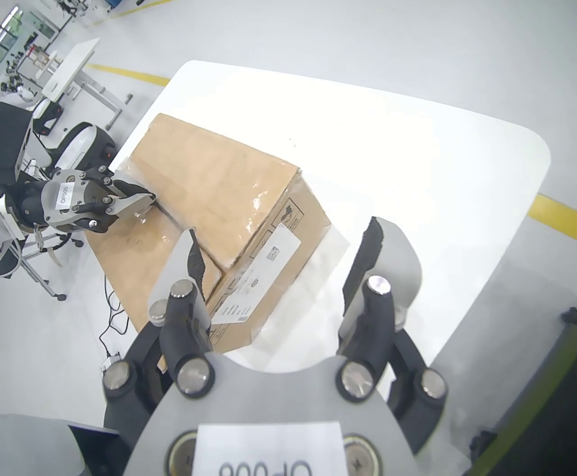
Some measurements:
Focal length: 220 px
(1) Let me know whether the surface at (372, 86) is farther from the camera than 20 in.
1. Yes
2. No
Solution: 1.
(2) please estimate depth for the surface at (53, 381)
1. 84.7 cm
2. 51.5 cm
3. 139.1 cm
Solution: 3.
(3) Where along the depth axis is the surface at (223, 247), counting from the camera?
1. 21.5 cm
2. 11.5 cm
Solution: 1.
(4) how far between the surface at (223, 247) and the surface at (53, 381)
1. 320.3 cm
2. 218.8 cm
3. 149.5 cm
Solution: 2.
